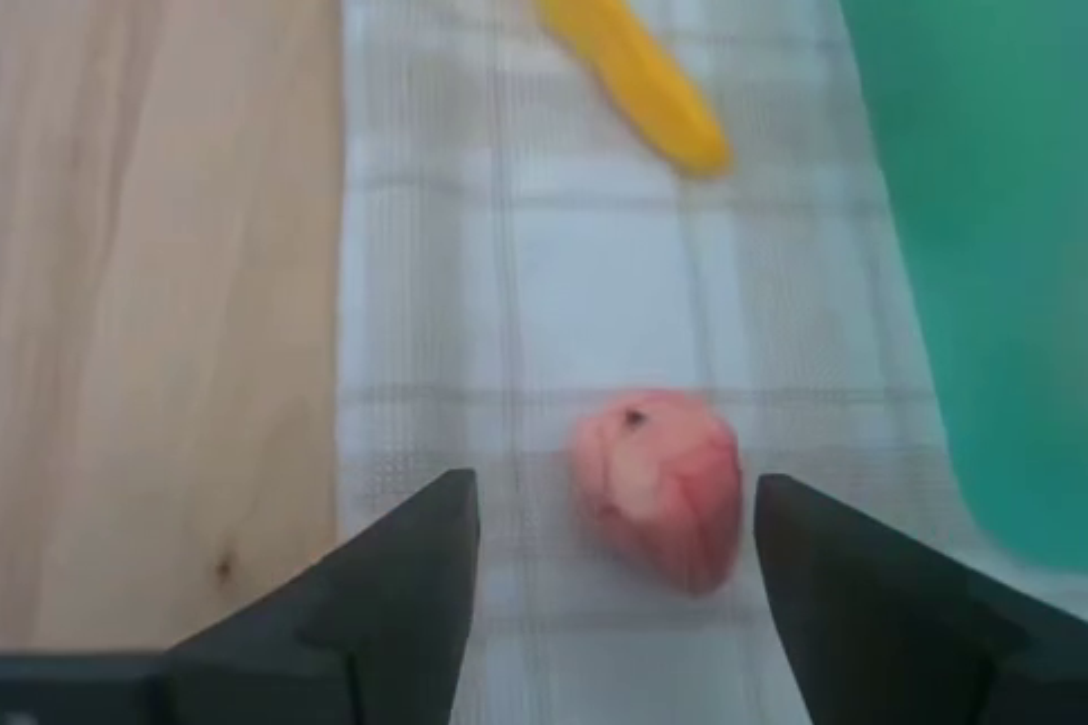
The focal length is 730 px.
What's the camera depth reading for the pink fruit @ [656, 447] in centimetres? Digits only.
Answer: 11.0
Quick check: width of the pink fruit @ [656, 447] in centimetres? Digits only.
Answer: 2.5
